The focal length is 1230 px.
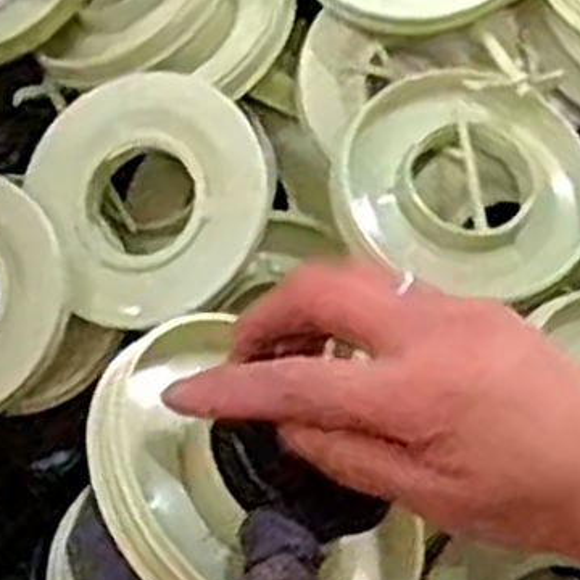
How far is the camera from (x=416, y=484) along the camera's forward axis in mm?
383

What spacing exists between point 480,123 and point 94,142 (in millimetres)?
198

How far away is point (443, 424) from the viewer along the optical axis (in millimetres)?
375

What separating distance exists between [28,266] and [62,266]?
0.018 meters

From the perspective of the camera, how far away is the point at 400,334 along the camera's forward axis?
0.390 metres

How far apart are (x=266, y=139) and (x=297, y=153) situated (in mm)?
21

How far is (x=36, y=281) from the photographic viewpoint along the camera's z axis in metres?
0.634

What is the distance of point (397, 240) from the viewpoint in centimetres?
64.1

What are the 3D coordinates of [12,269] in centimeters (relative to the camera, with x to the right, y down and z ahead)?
(-14.5, -1.1, 63.5)

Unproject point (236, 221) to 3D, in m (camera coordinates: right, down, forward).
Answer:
(-0.028, -0.034, 0.629)

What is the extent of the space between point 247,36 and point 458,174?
144mm

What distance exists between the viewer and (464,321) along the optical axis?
1.295 ft

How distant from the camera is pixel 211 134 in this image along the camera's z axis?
62.7cm

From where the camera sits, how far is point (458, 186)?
2.156 ft

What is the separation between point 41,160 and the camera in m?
0.635

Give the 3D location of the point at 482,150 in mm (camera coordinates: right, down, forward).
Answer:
(98, -71, 660)

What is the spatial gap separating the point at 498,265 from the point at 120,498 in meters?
0.304

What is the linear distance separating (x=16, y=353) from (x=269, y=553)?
290 mm
